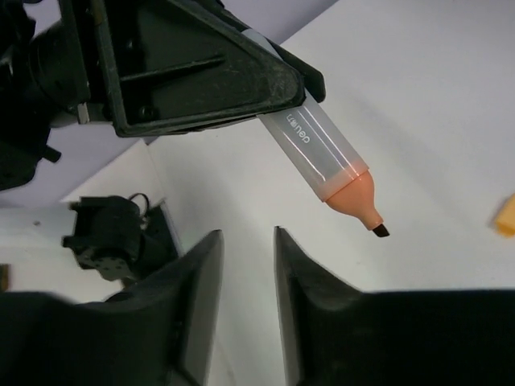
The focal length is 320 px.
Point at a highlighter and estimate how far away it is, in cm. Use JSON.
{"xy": [339, 176], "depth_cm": 12.4}
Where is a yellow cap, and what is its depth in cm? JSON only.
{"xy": [503, 217], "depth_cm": 30.7}
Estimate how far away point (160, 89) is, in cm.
14.6
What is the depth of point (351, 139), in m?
0.440
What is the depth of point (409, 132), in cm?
40.6
